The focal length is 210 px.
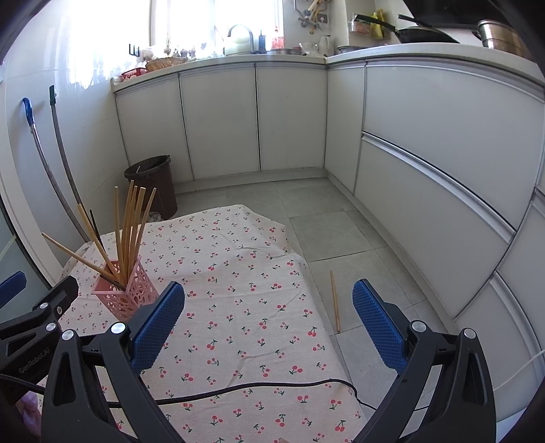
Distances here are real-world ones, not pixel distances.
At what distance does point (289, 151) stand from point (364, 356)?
108.7 centimetres

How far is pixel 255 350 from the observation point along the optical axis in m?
0.262

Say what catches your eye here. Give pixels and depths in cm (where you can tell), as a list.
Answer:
- basket [124, 293]: 22.5 cm
- black cable [238, 387]

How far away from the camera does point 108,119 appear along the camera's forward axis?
2.489 feet

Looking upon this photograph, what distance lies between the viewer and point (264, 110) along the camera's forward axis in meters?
1.014

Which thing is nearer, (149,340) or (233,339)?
(149,340)

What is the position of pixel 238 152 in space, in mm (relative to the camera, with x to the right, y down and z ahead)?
(-173, -412, 1138)

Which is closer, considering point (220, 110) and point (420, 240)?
point (420, 240)

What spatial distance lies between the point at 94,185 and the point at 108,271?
2.404ft

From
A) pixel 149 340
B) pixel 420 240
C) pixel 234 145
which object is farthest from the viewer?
pixel 234 145

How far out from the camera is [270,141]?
3.709 ft

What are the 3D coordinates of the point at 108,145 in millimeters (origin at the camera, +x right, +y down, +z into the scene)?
(-832, -413, 794)

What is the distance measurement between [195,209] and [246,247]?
76.3 centimetres

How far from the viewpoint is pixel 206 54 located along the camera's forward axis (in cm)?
116.4

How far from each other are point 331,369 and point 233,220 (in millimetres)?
391

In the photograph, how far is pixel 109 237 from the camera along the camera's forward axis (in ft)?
1.586

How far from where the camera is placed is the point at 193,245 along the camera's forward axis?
0.443m

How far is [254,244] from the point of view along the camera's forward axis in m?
0.436
